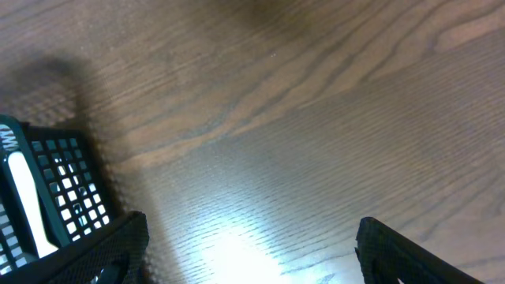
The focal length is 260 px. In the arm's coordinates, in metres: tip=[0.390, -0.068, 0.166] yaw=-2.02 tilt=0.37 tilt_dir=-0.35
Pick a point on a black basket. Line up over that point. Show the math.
Black basket: at (76, 205)
Going straight down, the gripper lands at: (257, 164)
Gap right in the picture ≈ -0.161 m
Gap up in the picture ≈ -0.031 m
Picture right, in the arm's axes = (cos(yaw), sin(yaw)) = (cos(-2.02), sin(-2.02)) = (-0.434, -0.901)
Picture up, in the arm's axes = (-sin(yaw), cos(yaw)) = (0.901, -0.434)
Move = gap right × picture right + gap up × picture up = -0.161 × (-0.434, -0.901) + (-0.031) × (0.901, -0.434) = (0.042, 0.159) m
Target = tip + move = (0.390, -0.068) + (0.042, 0.159) = (0.432, 0.091) m
Length of the move = √(0.042² + 0.159²) = 0.164 m
Lined up to begin with (within 0.02 m)? 0.164 ≥ 0.02, so no
